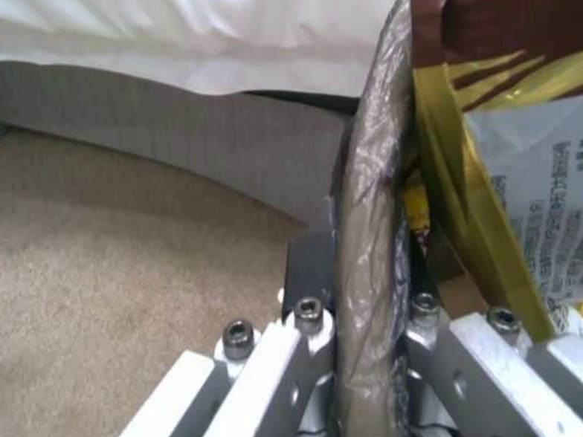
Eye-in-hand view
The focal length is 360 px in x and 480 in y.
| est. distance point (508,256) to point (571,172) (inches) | 1.1 |
